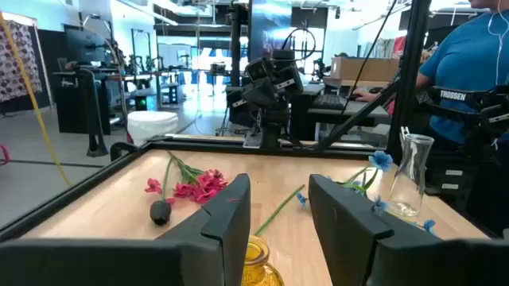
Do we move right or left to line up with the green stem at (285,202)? right
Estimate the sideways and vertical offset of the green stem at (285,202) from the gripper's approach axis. 4.3 cm to the right and 21.6 cm down
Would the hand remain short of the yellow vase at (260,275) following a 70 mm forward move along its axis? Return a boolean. false
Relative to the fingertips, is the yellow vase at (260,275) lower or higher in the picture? lower
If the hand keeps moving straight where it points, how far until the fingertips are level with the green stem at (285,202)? 33.3 cm
